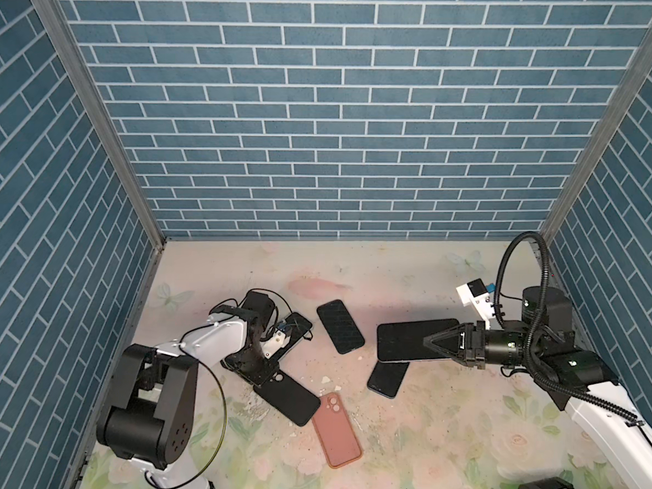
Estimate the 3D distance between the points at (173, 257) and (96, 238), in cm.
26.9
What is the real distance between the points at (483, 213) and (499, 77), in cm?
40.2
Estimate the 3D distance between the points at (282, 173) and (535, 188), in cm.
70.4
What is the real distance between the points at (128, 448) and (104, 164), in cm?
78.3
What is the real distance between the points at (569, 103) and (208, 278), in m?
1.017
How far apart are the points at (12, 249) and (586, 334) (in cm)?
130.3
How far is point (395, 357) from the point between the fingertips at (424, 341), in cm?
5.9
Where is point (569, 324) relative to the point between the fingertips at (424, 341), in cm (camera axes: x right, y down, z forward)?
18.3, -4.5, -12.0
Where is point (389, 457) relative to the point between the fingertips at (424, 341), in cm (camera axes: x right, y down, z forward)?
-4.5, 26.1, 13.1
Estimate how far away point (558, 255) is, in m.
1.219
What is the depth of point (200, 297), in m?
1.096
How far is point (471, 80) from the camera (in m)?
0.899
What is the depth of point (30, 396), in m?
0.744
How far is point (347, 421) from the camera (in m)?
0.884
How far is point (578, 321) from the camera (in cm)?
111.4
